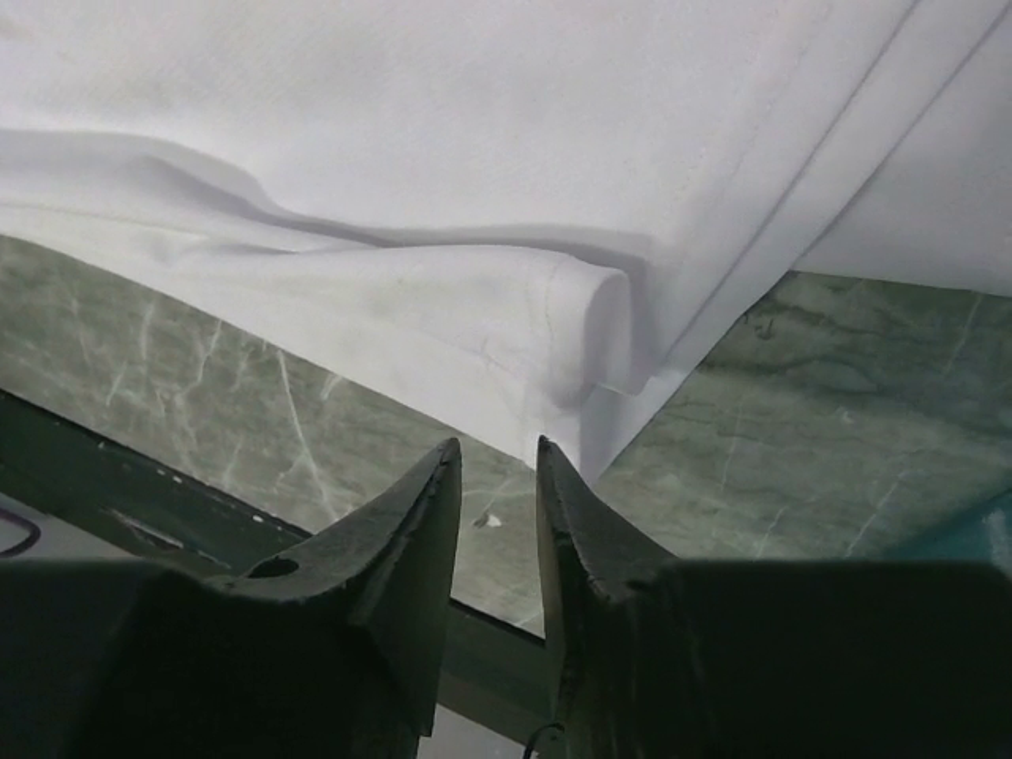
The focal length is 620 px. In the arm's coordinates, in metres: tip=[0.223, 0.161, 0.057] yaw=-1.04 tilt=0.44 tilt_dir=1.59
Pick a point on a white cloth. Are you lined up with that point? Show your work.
White cloth: pixel (503, 212)
Going straight down, the gripper lands at: (560, 350)
Error right in the picture ≈ -0.017 m
Error up in the picture ≈ 0.040 m
Picture right, in the arm's axes = (cos(yaw), sin(yaw)) = (cos(-1.04), sin(-1.04)) = (0.506, -0.862)
Picture up, in the arm's axes = (-sin(yaw), cos(yaw)) = (0.862, 0.506)
Move = error right · picture right + error up · picture up = -0.017 · (0.506, -0.862) + 0.040 · (0.862, 0.506) = (0.026, 0.035) m
Goal = tip + move = (0.223, 0.161) + (0.026, 0.035) = (0.249, 0.196) m
Distance to move = √(0.026² + 0.035²) = 0.044 m
Lined up (within 0.02 m)? 0.044 ≥ 0.02, so no
